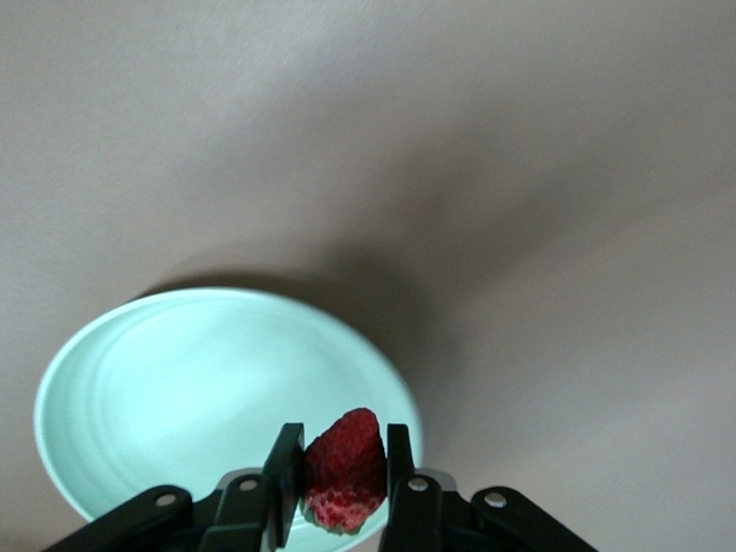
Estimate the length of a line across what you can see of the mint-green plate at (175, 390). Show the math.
True size ≈ 17.1 cm
Edge pixels: (34, 421), (389, 362)
Size in pixels = √((389 - 34)² + (421 - 362)²) = 360 px
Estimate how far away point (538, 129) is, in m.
0.199
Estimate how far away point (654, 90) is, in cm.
19.4
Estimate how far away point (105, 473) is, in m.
0.251
